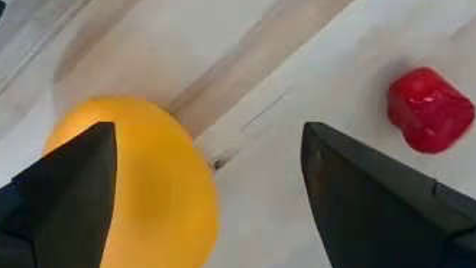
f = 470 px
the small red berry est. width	31 mm
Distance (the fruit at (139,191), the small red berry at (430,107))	108 mm
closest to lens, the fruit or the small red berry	the fruit
